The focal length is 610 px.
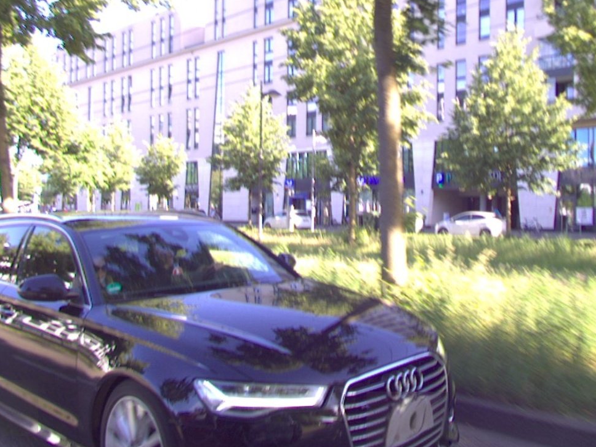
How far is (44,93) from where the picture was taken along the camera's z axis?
4080 centimetres

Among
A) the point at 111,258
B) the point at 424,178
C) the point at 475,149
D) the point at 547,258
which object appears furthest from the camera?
the point at 424,178

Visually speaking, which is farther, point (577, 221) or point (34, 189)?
point (34, 189)

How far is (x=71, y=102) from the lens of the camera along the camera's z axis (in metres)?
45.0

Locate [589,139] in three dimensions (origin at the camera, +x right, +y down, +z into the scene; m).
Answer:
(19.34, -5.42, 39.22)

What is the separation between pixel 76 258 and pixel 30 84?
128ft

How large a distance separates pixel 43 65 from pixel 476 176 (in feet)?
101

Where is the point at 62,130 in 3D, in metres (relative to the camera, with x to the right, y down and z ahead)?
(-15.59, -6.07, 41.93)

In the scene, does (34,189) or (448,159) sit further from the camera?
(34,189)

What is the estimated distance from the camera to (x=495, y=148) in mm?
28871

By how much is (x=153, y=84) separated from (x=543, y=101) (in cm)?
5888

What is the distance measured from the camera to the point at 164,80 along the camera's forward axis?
75648 millimetres

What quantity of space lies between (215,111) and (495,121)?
4514 centimetres

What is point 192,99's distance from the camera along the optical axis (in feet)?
235

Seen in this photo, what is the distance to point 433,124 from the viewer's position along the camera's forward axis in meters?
21.7

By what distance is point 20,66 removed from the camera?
1657 inches

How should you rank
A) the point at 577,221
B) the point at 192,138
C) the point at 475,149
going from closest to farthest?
the point at 475,149 → the point at 577,221 → the point at 192,138

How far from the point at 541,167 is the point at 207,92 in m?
47.8

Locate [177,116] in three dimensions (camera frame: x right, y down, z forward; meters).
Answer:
(-14.24, -12.35, 73.71)

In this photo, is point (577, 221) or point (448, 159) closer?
point (448, 159)

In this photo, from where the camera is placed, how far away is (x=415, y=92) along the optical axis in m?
22.0

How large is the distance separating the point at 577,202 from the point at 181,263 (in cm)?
3985

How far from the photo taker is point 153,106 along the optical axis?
77281 millimetres
